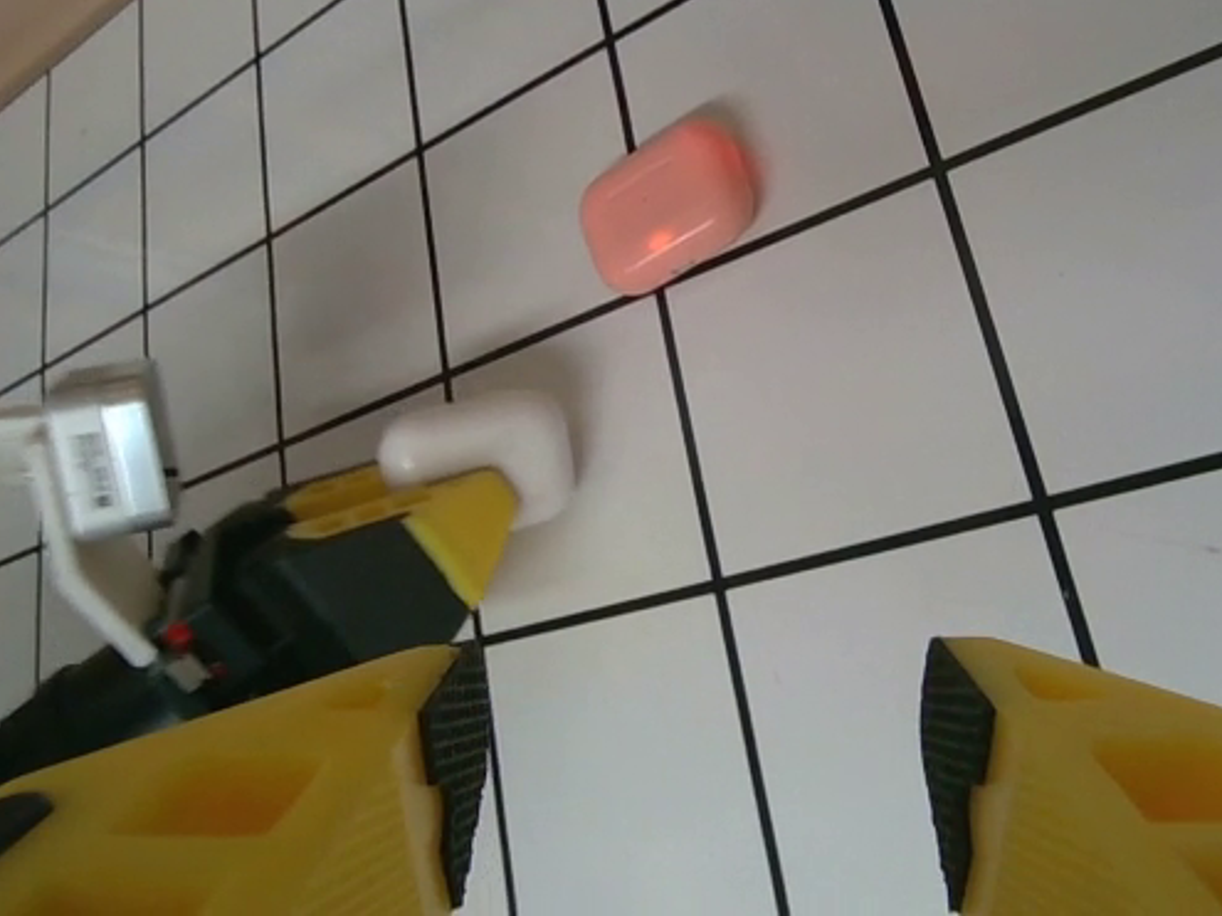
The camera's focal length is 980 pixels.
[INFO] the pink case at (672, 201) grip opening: 1.7 inches
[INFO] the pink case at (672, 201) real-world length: 2.3 inches
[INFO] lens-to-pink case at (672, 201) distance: 12.1 inches
